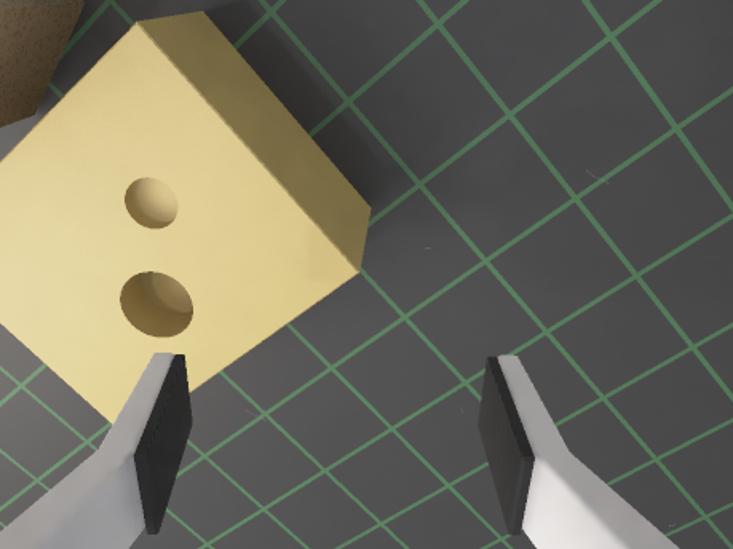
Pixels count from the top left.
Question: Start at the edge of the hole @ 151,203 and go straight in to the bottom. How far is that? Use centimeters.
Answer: 0.6 cm.

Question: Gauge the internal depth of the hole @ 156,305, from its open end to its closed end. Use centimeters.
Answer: 1.6 cm.

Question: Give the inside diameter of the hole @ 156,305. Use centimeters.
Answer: 2.4 cm.

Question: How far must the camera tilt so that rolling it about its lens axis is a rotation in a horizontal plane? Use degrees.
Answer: 27°.

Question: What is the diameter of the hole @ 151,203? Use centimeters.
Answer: 1.7 cm.

